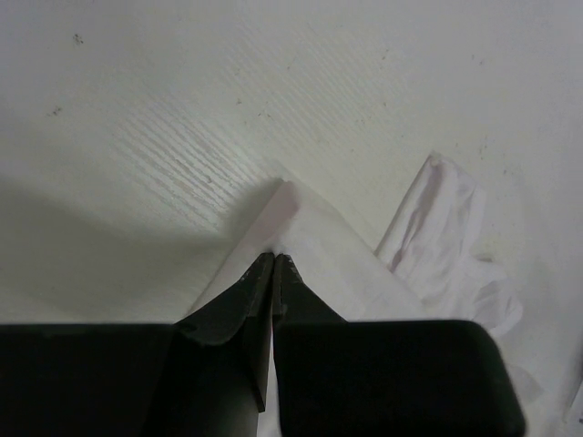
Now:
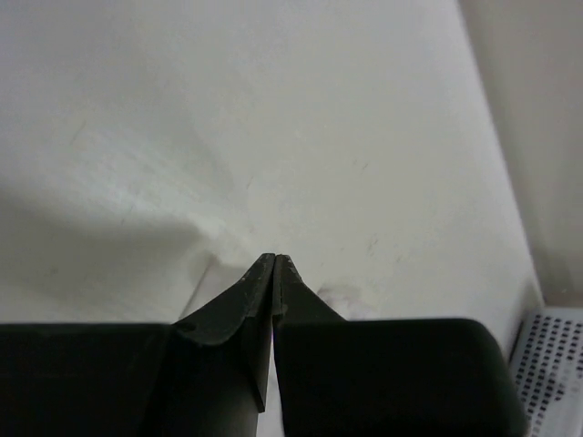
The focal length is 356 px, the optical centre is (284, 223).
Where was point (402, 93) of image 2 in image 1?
out of view
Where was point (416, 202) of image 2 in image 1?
[525, 113]
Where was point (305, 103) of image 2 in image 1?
out of view
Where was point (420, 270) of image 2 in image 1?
[524, 189]
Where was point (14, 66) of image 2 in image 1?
out of view
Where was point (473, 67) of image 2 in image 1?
out of view
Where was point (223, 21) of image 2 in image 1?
out of view
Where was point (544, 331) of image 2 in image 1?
out of view
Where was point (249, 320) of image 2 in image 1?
on the gripper
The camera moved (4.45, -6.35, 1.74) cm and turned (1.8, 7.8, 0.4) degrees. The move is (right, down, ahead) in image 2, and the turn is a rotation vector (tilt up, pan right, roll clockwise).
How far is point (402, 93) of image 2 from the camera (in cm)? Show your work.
In image 1: out of view, so can't triangulate
Estimated depth ≈ 25.7 cm
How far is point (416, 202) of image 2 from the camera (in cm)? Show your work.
In image 1: (525, 113)
Lens distortion: small
Without the rotation = (525, 113) rotated by (-1.8, -7.8, -0.4) degrees = (458, 132)
Shift in y = 132 - 202 = -70 px
Pixels from centre = 132 - 223 = -91 px
Depth = (focal length · move down - pixels from centre · move ahead) / shift = (356 · (-6.35) - (-91) · 1.74) / (-70) = (-2260.6 - (-158.34)) / (-70) = -2102.26 / (-70) = 30.0 cm
